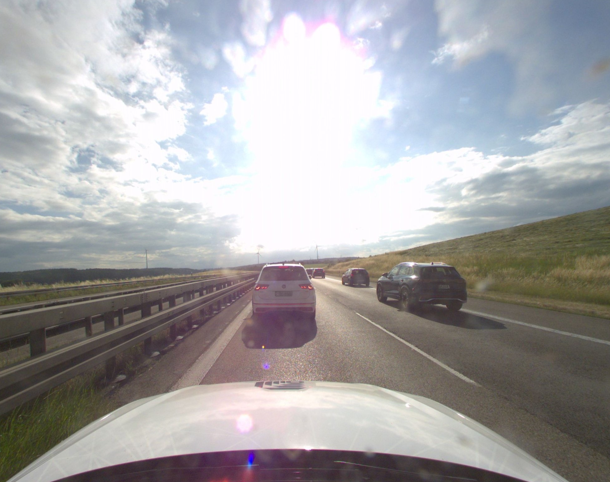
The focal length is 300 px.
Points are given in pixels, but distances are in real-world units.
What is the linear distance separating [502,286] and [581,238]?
95.9ft

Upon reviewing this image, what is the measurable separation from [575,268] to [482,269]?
9.21m

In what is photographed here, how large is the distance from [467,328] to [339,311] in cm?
383

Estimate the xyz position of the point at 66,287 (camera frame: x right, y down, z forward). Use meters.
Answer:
(-17.93, 3.41, 20.76)

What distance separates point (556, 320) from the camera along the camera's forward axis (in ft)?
29.2

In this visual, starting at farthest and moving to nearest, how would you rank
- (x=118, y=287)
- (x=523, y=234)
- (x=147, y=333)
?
(x=523, y=234), (x=118, y=287), (x=147, y=333)

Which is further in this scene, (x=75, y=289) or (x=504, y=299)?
(x=75, y=289)

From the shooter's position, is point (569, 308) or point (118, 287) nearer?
point (569, 308)

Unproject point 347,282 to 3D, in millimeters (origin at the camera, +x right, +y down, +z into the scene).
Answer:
(3411, 3420, 25351)

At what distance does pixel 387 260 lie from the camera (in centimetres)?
6333

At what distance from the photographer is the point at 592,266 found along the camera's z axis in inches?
820

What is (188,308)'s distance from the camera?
6.83 meters

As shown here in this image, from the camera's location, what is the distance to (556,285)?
15.8m

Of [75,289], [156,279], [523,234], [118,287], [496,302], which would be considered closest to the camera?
[496,302]

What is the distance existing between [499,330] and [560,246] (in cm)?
3921

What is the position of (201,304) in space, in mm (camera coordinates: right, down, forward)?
(-2905, 1727, 8037)

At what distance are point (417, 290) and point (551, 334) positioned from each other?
3.46 metres

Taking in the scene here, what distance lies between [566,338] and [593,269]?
18814 mm

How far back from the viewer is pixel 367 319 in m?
8.75

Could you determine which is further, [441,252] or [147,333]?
[441,252]

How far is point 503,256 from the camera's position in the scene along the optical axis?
3718cm

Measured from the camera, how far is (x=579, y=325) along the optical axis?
26.5 feet

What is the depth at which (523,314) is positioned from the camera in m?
9.90
